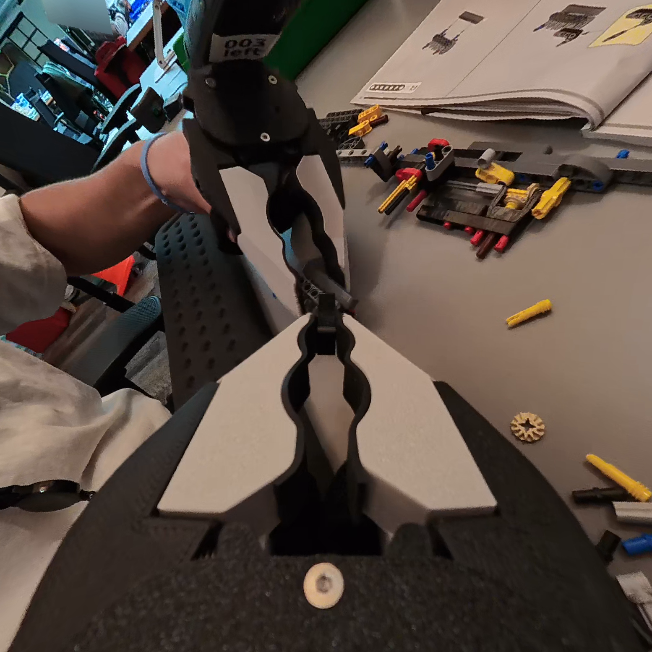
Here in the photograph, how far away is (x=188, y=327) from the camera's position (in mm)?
310

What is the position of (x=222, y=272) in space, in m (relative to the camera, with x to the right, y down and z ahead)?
(-0.097, -0.047, 0.324)

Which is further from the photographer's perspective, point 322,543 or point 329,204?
point 329,204

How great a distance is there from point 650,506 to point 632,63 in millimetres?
227

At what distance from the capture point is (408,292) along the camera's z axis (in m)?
0.22

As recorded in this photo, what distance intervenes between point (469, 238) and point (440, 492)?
7.37 inches

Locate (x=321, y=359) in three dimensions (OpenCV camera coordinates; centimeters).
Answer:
(-0.3, 2.5, 23.3)

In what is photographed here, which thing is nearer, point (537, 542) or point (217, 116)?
point (537, 542)

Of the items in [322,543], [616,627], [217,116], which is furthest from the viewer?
[217,116]

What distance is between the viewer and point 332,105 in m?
0.41

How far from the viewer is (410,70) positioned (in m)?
0.34

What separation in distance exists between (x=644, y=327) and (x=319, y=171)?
0.649ft

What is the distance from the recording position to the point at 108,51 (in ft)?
8.44

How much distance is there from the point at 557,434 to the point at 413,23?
452mm

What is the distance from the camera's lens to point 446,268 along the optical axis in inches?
8.42

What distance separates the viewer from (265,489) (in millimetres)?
65

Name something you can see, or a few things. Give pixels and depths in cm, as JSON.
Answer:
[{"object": "open instruction booklet", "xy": [538, 46], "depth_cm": 25.0}, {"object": "lone yellow connector", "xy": [528, 312], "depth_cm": 16.8}, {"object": "larger build", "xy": [494, 194], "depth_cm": 21.1}, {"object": "tan gear", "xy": [528, 427], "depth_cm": 14.7}]

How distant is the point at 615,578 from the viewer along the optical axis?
108 mm
